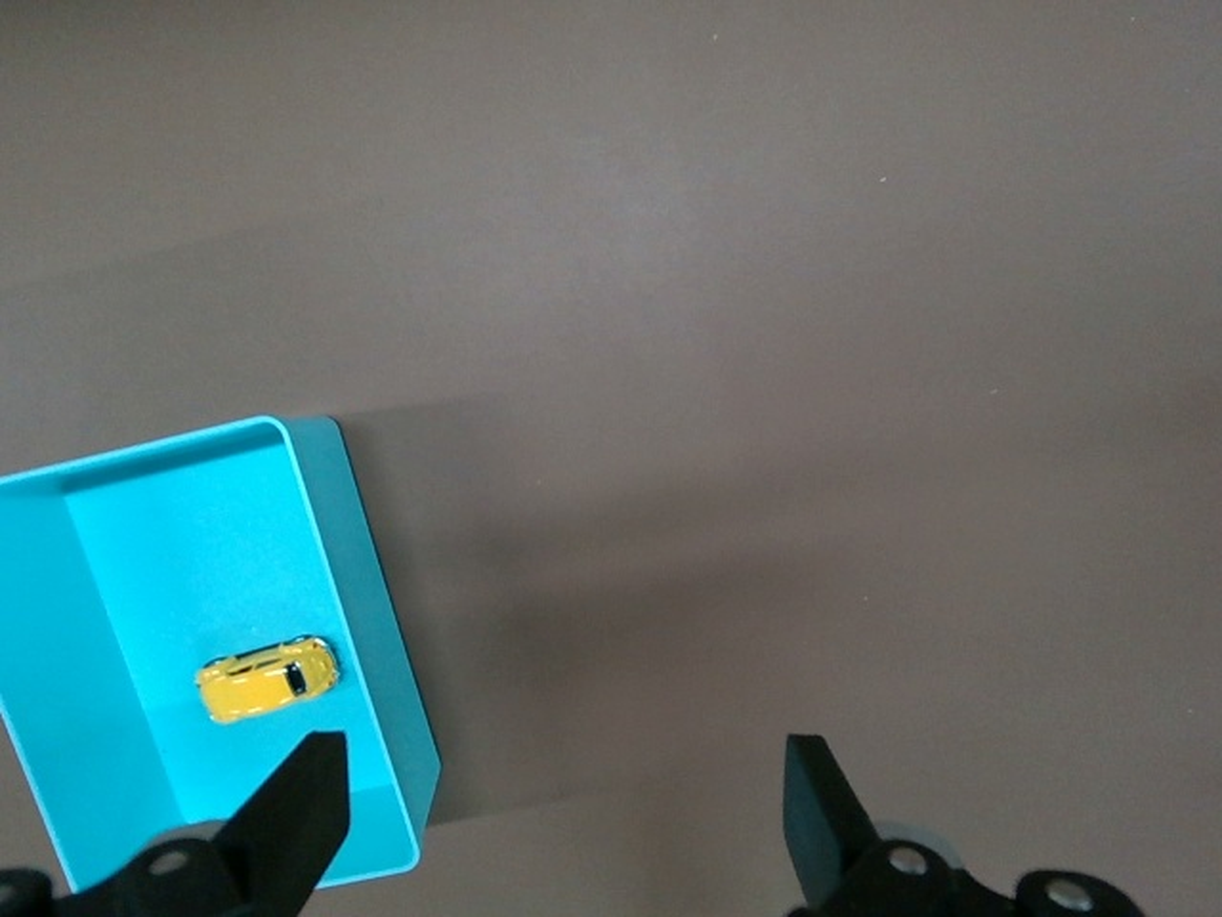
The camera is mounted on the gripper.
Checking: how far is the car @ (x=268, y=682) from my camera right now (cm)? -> 54.6 cm
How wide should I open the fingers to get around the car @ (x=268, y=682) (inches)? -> 1.8 in
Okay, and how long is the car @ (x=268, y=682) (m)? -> 0.101 m
